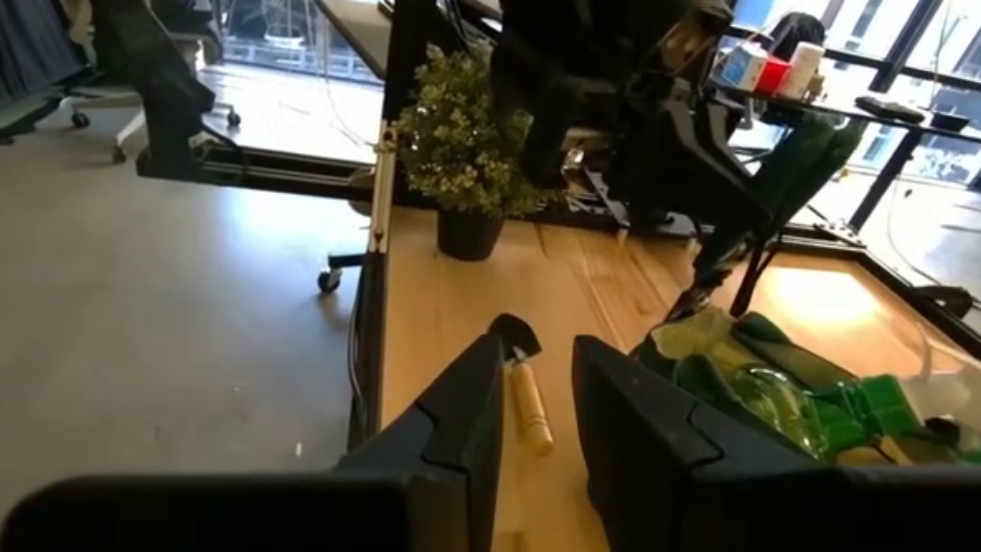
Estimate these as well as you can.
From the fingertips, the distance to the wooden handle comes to 303 mm.
